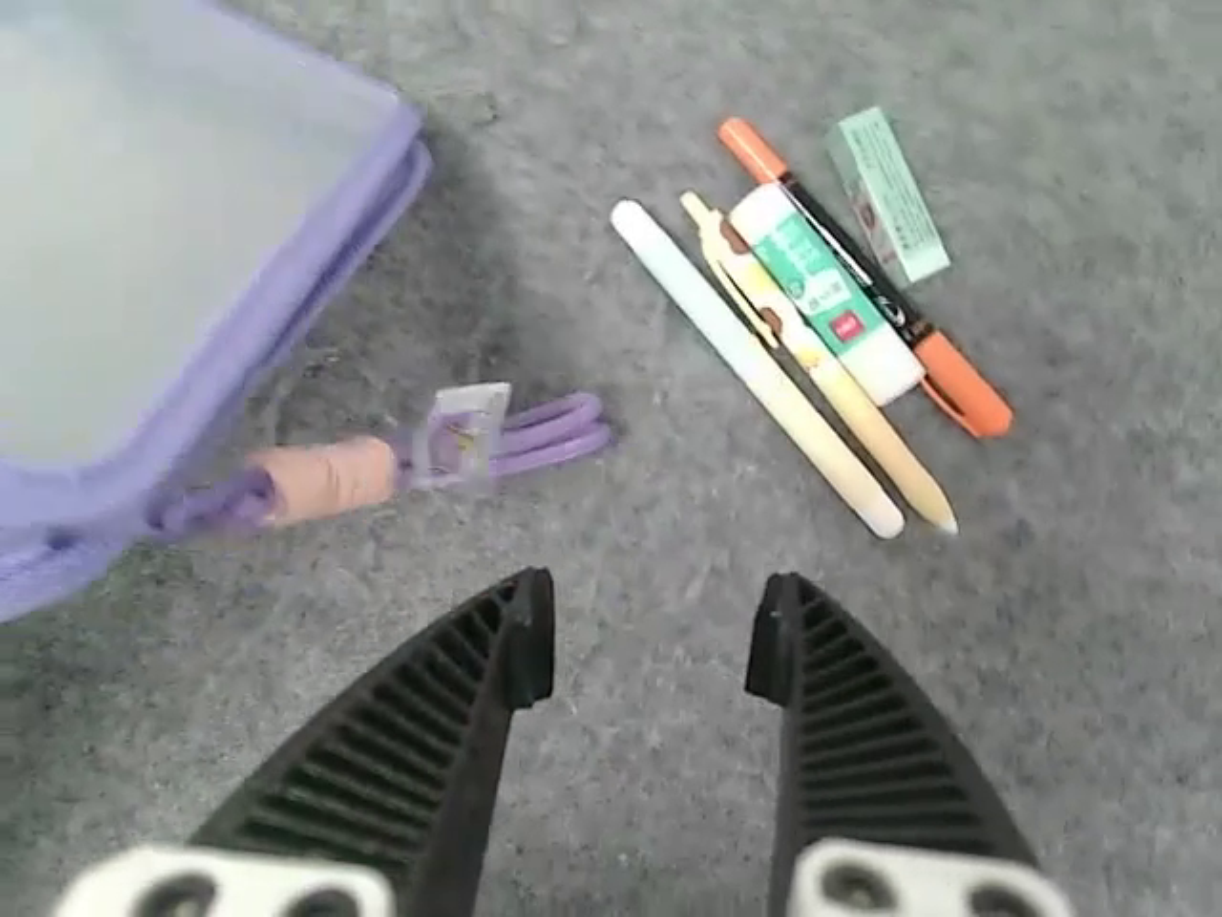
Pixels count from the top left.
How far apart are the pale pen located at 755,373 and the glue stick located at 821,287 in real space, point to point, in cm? 3.5 cm
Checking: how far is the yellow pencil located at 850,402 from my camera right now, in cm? 28.6 cm
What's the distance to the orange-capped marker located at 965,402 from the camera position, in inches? 11.3 in
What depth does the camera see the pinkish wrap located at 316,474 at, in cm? 24.1 cm
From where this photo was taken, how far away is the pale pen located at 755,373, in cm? 28.7 cm
